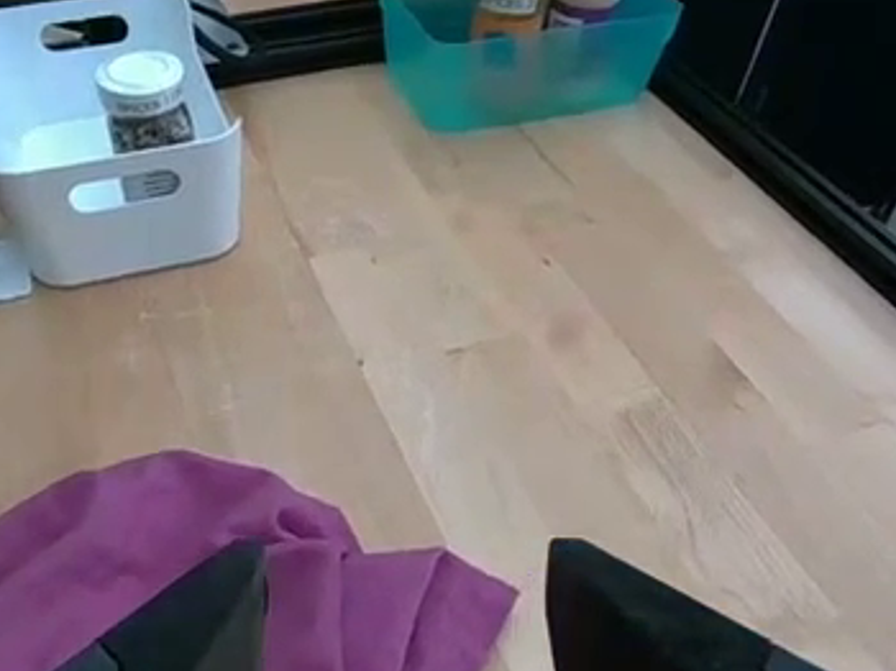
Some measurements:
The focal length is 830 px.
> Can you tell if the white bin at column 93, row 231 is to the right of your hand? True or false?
false
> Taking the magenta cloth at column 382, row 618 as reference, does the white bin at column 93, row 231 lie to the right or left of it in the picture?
left
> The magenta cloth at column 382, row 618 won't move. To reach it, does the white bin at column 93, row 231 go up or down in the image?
down
